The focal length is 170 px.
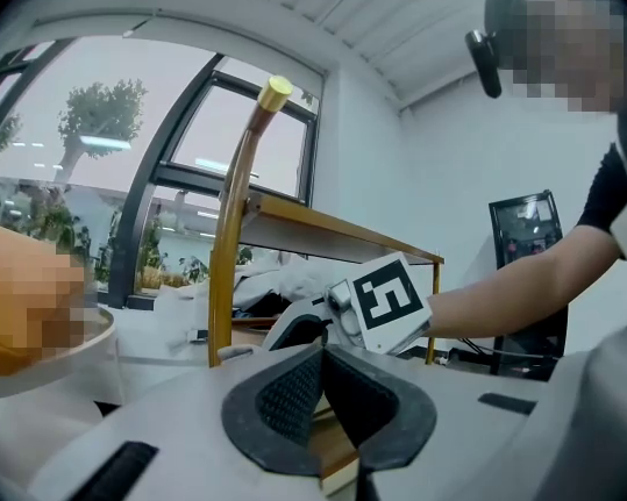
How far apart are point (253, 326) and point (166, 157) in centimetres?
93.2

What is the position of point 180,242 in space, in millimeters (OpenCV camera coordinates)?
(-690, -49, 799)

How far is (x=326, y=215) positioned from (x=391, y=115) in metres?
2.145

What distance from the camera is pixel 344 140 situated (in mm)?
1022

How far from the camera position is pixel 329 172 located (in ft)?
3.313

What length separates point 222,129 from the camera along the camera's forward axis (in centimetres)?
91.4

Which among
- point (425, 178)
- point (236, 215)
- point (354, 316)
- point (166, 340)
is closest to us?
point (354, 316)

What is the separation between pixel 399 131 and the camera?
159.6 centimetres

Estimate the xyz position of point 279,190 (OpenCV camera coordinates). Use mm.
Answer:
(-212, -382, 1075)

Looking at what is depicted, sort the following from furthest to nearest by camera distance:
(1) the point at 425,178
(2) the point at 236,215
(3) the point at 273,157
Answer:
(1) the point at 425,178 > (3) the point at 273,157 > (2) the point at 236,215

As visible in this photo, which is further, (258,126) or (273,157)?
(273,157)

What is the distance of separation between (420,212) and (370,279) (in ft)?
5.382

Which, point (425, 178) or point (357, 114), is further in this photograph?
point (425, 178)

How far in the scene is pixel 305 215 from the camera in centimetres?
21.5

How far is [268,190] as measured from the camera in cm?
99.5

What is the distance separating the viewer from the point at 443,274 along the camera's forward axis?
120.9 centimetres

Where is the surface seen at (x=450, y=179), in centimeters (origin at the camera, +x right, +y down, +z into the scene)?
(120.4, -64.6, 126.5)

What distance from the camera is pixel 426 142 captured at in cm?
148.0

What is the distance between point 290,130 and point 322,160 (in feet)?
1.347

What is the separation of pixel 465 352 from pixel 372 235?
149.5 cm

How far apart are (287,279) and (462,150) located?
1.846 m

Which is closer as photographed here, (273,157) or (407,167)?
(273,157)

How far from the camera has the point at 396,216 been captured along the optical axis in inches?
47.32
